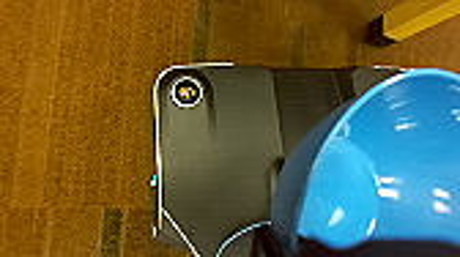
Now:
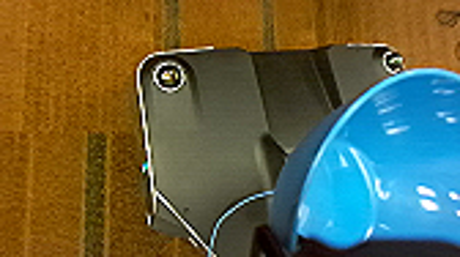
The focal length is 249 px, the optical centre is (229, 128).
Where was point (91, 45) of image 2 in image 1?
[114, 118]
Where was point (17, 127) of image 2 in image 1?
[37, 203]
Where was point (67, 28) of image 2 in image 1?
[90, 101]
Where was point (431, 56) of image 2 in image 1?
out of view
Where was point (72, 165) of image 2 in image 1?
[88, 242]
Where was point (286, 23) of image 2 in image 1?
hidden
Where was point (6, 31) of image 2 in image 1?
[32, 105]
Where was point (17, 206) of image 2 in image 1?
out of view
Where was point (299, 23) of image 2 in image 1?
hidden
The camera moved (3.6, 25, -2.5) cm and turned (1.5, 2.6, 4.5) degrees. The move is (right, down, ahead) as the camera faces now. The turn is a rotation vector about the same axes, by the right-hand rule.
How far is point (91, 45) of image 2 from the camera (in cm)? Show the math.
Same point in image 1: (114, 118)
Lens distortion: small
With the camera's turn undone = (114, 118) rotated by (-1.5, -2.6, -4.5) degrees = (100, 134)
Disparity in y = 134 - 45 = 89 px
Pixels from centre = 134 - 128 = 6 px
Depth = (focal length * move down - pixels from centre * move ahead) / disparity = (249 * 25 - 6 * (-2.5)) / 89 = (6225 - (-15)) / 89 = 6240 / 89 = 70.1 cm
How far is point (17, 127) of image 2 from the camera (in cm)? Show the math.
Same point in image 1: (37, 203)
Lens distortion: small
With the camera's turn undone = (37, 203) rotated by (-1.5, -2.6, -4.5) degrees = (24, 229)
Disparity in y = 229 - 127 = 102 px
Pixels from centre = 229 - 128 = 101 px
Depth = (focal length * move down - pixels from centre * move ahead) / disparity = (249 * 25 - 101 * (-2.5)) / 102 = (6225 - (-252.5)) / 102 = 6477.5 / 102 = 63.5 cm
